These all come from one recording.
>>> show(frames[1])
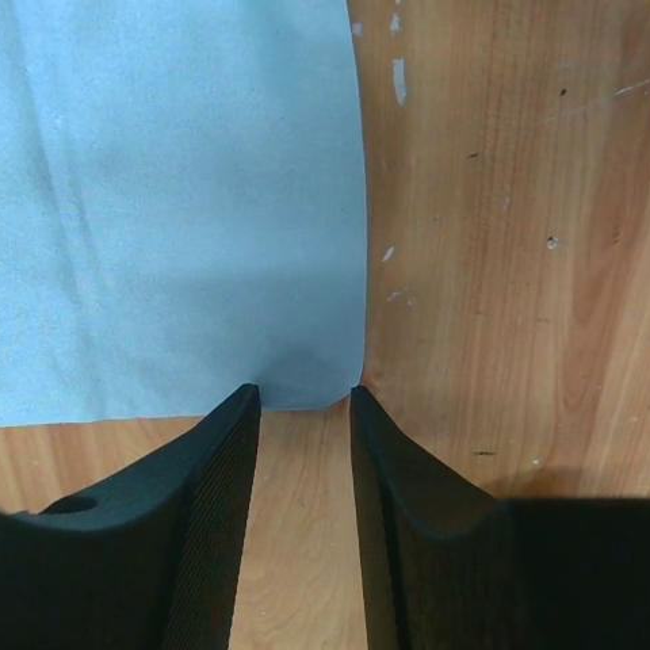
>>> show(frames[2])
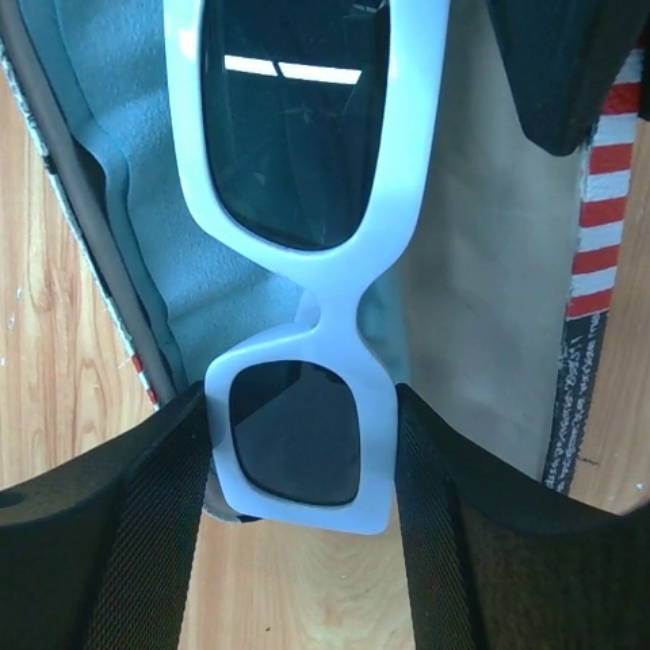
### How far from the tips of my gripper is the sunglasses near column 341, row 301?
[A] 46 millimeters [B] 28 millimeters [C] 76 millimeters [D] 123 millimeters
A

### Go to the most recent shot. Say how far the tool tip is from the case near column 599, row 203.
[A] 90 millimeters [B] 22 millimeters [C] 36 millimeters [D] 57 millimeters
A

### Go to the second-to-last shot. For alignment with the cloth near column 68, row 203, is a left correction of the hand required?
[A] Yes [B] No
A

